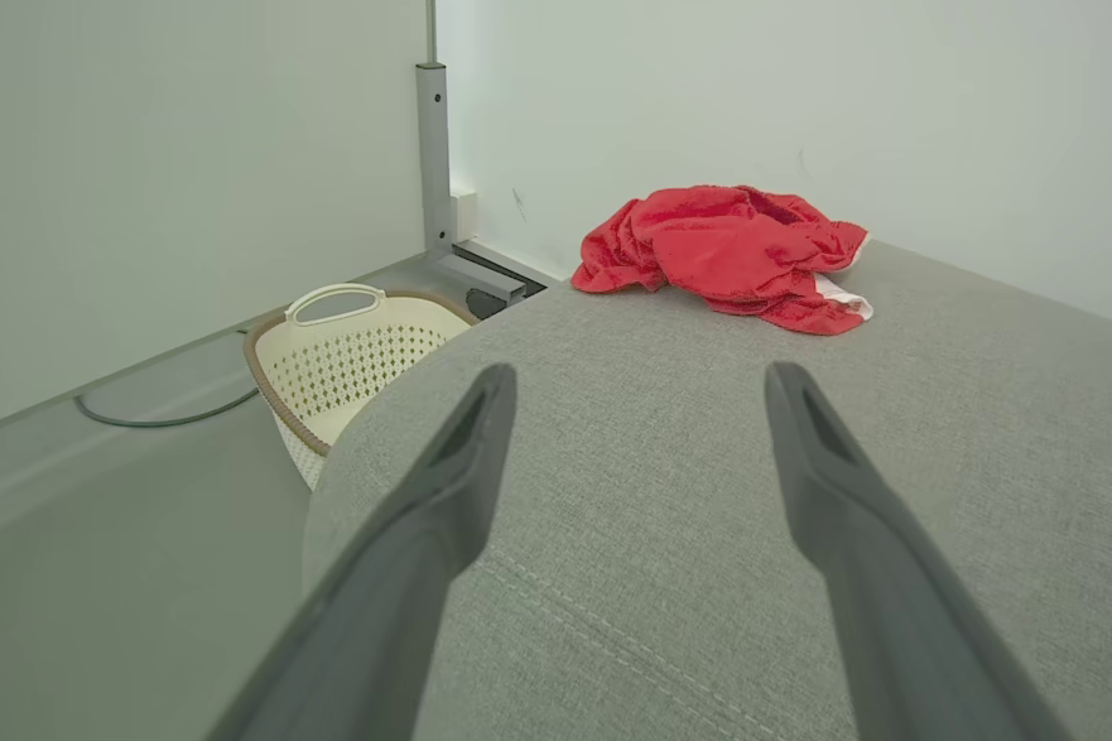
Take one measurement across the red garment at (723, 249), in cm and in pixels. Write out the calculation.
True size ≈ 17.4 cm
Endpoints: (600, 226), (835, 271)
Size in pixels = √((835 - 600)² + (271 - 226)²) = 239 px
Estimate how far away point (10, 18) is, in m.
0.517
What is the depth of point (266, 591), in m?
0.596
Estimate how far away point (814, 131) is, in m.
0.733
